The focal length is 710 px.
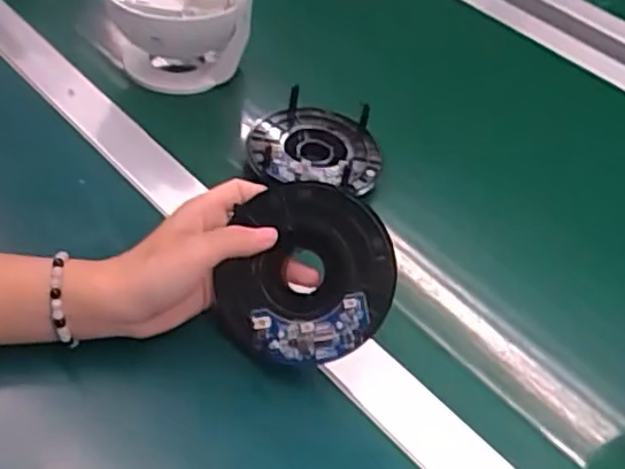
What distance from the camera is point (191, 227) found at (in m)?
0.391

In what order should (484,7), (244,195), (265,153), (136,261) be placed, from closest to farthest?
1. (136,261)
2. (244,195)
3. (265,153)
4. (484,7)

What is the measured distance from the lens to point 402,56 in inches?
34.29

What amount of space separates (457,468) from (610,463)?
0.120m

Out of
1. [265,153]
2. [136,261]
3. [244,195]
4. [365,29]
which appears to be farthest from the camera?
[365,29]

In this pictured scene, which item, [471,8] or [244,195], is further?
[471,8]

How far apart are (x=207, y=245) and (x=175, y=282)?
0.086 feet

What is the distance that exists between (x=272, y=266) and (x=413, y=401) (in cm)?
11.4

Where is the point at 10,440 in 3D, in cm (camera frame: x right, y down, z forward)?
(-15.8, 10.8, 36.3)

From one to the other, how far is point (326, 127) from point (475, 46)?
0.320 m

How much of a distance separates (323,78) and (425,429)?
1.946ft

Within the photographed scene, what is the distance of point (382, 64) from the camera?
887mm

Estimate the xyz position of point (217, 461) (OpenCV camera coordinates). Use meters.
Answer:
(-0.050, 0.119, 0.370)

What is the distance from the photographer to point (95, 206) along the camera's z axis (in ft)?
1.657

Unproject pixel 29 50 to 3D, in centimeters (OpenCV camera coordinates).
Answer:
(-24.7, -16.1, 60.4)

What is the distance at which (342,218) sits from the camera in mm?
405

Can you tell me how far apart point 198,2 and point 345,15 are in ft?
1.208

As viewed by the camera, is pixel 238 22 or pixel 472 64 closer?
pixel 238 22

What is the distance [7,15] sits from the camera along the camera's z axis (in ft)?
2.070

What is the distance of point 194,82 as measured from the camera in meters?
0.601

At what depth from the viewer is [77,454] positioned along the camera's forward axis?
363 mm

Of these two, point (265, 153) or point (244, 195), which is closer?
point (244, 195)

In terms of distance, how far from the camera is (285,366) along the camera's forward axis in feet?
1.363
